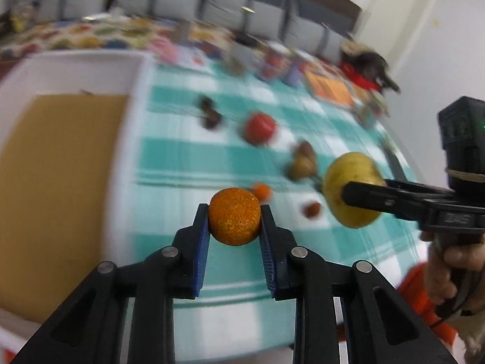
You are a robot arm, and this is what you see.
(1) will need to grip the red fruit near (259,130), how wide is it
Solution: It's about 62 millimetres across.
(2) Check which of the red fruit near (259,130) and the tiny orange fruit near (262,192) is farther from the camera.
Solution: The red fruit is further.
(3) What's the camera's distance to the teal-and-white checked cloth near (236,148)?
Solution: Close to 412 millimetres.
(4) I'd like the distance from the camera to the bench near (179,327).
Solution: I'd estimate 190 millimetres.
